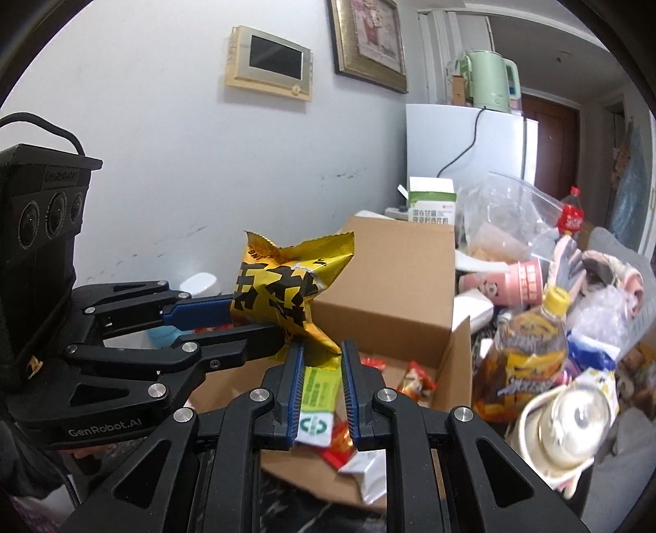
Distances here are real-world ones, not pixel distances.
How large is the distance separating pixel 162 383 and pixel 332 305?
30.7cm

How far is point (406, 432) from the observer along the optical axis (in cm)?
6.0

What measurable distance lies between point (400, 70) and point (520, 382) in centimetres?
107.7

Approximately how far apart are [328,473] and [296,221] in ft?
1.826

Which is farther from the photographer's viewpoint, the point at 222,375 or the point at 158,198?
the point at 158,198

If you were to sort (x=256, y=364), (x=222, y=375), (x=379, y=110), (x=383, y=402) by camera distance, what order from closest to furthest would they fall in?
(x=383, y=402) → (x=222, y=375) → (x=256, y=364) → (x=379, y=110)

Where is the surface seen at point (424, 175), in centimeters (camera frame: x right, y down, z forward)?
(39.2, -40.3, 85.8)

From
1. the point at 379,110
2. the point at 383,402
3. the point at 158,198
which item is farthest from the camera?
the point at 379,110

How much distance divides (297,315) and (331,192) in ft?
2.162

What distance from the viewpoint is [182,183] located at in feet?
1.236

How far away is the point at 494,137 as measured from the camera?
0.608 metres

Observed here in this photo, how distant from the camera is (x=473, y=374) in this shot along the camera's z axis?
1.068 feet

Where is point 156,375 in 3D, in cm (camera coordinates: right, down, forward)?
(-6.5, 3.8, 7.8)

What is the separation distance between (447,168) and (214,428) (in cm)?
98.3

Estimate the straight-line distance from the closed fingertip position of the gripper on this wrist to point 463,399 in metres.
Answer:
0.163

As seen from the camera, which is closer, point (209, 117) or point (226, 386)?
point (226, 386)

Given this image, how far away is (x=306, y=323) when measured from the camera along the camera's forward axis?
11.0cm

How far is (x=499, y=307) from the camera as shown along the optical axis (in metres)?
0.399

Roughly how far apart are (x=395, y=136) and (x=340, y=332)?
90.5 centimetres

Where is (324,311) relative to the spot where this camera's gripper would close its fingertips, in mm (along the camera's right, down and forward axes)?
(2, 11, 252)

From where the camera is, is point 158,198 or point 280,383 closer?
point 280,383

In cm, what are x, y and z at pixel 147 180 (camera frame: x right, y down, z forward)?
(-29.2, -16.7, 32.4)

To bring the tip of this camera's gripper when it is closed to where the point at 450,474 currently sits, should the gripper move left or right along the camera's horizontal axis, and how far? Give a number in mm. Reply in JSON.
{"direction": "right", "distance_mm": 37}

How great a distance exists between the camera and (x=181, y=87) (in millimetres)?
296

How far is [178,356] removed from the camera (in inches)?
3.35

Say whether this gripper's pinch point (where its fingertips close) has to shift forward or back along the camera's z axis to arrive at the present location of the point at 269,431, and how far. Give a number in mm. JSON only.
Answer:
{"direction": "back", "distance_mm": 63}

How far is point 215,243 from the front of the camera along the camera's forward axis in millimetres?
471
